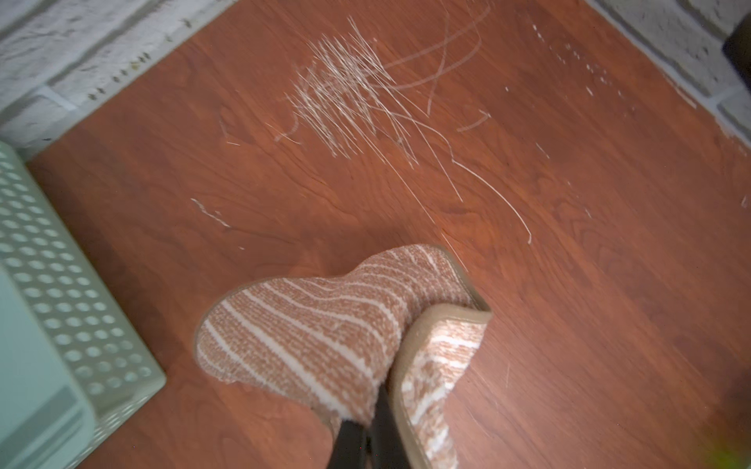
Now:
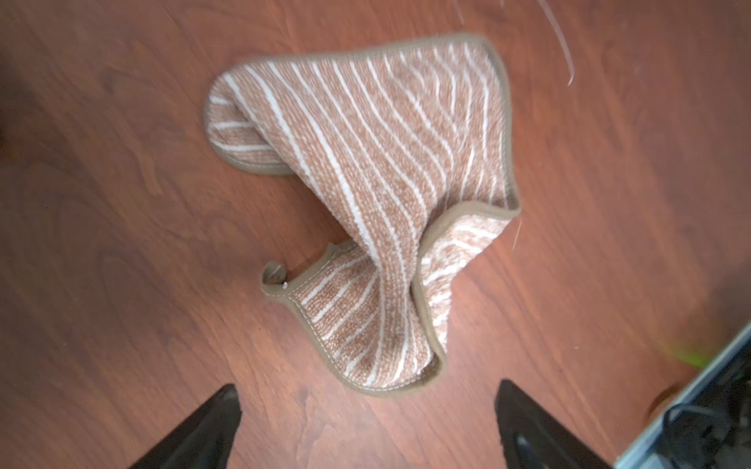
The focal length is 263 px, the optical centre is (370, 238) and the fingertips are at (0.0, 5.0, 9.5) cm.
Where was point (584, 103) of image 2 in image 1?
[545, 254]
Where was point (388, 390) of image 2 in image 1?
out of view
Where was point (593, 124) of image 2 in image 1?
[557, 268]
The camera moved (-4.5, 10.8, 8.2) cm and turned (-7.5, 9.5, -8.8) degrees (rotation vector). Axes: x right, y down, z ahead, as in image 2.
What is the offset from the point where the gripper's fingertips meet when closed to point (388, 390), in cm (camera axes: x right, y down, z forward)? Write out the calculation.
In image 1: out of view, so can't triangulate
Depth ≈ 18.0 cm
Right of the camera ≈ 1.2 cm
Down from the camera ≈ 9.8 cm
From the fingertips = (right, down, depth) − fingertips = (1.2, 9.8, 18.0) − (0.0, 5.0, 9.5) = (1.2, 4.8, 8.5) cm
If I closed now, would that point be between the fingertips? no
